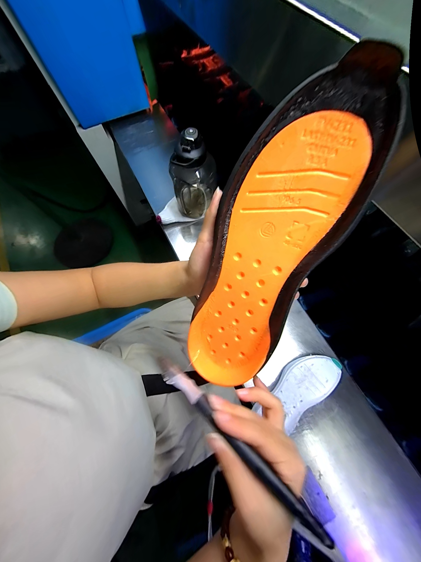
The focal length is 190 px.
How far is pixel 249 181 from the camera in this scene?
17.6 cm

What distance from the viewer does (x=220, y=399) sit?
0.178 meters

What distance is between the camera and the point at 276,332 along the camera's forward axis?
0.636 ft

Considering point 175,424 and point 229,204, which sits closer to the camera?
point 229,204

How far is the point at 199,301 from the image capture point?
0.692 feet

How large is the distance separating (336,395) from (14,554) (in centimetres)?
52.4

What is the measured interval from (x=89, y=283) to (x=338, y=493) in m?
0.599

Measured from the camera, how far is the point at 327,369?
1.390ft

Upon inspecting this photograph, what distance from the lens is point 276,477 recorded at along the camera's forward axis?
0.482 feet

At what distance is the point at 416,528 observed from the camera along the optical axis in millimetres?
342

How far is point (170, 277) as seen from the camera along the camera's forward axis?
0.825ft

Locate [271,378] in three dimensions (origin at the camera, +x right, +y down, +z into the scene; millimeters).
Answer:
(151, 243, 470)

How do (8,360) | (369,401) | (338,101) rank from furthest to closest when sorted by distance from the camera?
(369,401), (8,360), (338,101)

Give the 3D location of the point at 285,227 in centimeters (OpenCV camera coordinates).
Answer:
(7.2, -5.2, 18.2)

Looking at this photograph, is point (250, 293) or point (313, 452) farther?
point (313, 452)

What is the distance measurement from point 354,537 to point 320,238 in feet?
1.856

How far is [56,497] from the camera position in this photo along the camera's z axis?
11.9 centimetres

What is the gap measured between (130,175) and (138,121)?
10.49 inches

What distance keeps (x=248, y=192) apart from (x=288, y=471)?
9.29 inches

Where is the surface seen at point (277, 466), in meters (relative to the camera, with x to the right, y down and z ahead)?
(0.053, 0.145, 0.148)

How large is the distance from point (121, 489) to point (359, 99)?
375 millimetres

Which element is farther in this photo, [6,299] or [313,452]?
[313,452]

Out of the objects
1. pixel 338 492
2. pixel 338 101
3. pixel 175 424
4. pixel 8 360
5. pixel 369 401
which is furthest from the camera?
pixel 369 401
